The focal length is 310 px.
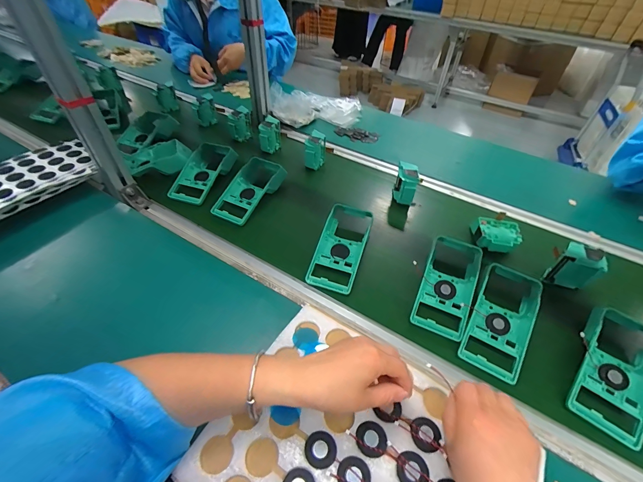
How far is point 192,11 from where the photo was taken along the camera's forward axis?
1.348 metres

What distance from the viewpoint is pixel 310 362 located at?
29.3 centimetres

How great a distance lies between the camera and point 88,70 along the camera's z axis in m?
1.374

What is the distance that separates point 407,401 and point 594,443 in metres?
0.261

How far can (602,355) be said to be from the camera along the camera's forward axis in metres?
0.455

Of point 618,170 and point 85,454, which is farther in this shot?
point 618,170

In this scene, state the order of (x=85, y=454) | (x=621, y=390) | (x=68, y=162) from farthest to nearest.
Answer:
(x=68, y=162)
(x=621, y=390)
(x=85, y=454)

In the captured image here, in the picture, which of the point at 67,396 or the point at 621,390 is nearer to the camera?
the point at 67,396

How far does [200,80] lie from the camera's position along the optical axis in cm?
131.3

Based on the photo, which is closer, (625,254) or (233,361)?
(233,361)

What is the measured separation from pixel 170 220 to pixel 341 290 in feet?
1.301

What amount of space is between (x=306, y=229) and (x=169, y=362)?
554 millimetres

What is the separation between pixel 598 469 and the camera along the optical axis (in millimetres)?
367

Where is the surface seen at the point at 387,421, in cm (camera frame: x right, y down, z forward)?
(7.6, 20.6, 35.0)

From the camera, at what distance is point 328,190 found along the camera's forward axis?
0.855 metres

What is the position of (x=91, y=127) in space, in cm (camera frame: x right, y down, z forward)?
(-44.8, -22.2, 59.8)

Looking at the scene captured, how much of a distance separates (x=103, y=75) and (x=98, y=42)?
83.2 cm

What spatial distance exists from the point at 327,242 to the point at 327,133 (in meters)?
0.497

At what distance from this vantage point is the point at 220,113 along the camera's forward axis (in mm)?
991

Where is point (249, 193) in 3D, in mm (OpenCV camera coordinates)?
(-162, -108, 694)

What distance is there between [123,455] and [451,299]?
0.467m

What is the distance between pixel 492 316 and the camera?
1.594 ft

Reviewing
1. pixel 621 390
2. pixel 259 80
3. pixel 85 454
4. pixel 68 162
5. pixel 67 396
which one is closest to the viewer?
pixel 85 454
